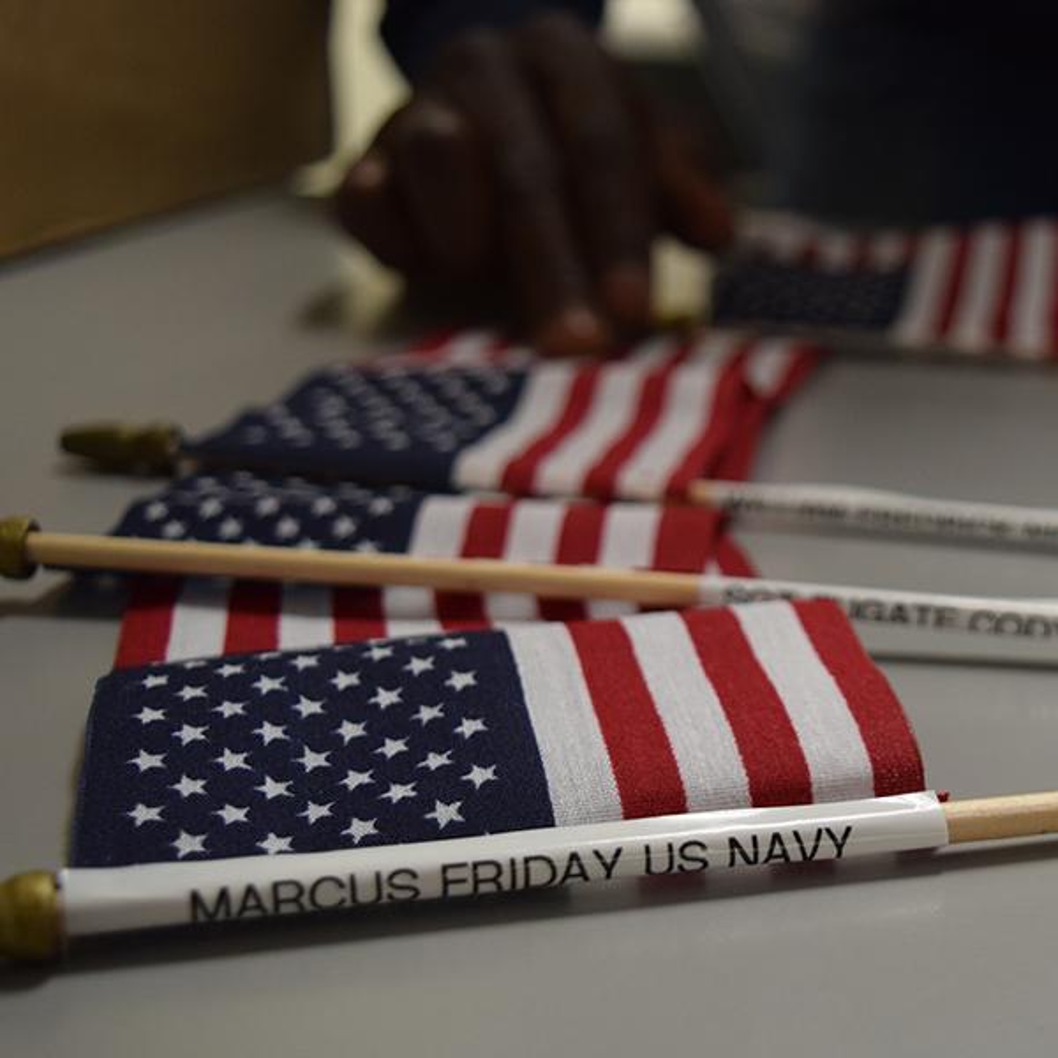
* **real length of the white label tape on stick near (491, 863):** 10.3 cm
